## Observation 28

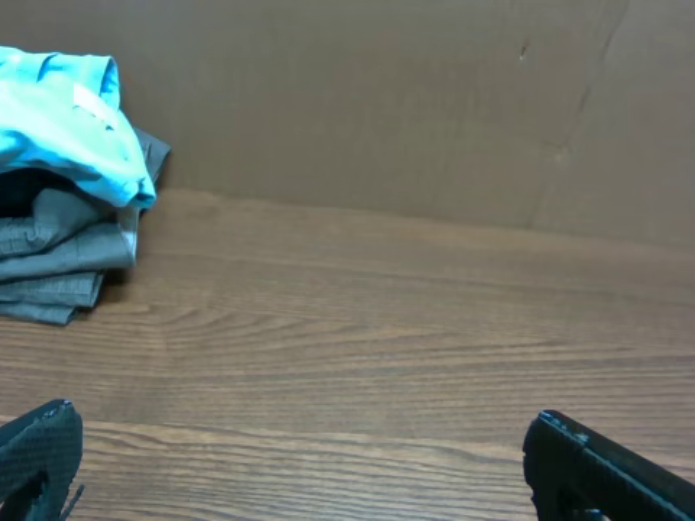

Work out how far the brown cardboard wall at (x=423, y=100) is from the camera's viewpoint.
roughly 56.5 cm
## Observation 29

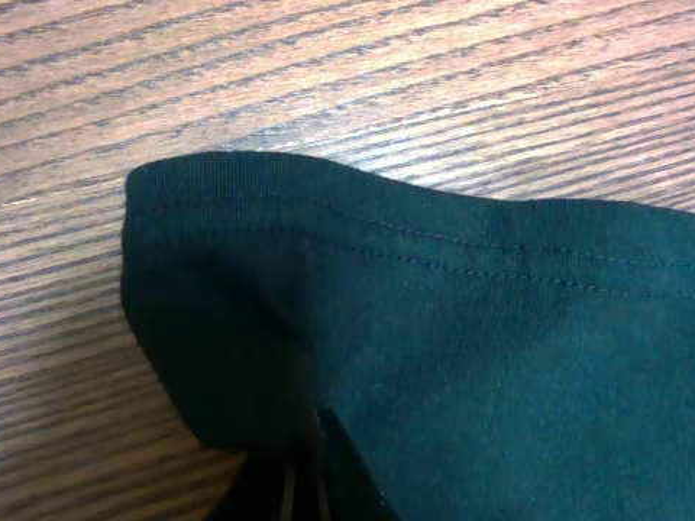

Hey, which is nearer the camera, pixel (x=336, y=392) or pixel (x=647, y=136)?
pixel (x=336, y=392)
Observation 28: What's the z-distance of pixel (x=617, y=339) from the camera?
roughly 47.3 cm
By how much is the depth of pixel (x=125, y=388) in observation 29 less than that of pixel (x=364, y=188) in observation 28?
52.0 cm
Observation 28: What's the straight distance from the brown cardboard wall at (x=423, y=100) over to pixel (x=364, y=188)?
roughly 12.9 cm
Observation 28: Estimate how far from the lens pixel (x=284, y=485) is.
roughly 26.6 cm
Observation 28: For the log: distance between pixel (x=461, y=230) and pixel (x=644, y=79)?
roughly 27.5 cm
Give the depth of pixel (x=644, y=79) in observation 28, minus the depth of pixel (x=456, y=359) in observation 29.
47.4 cm
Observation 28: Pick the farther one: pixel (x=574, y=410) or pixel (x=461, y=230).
pixel (x=461, y=230)
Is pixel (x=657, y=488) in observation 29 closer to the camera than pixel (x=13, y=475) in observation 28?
no
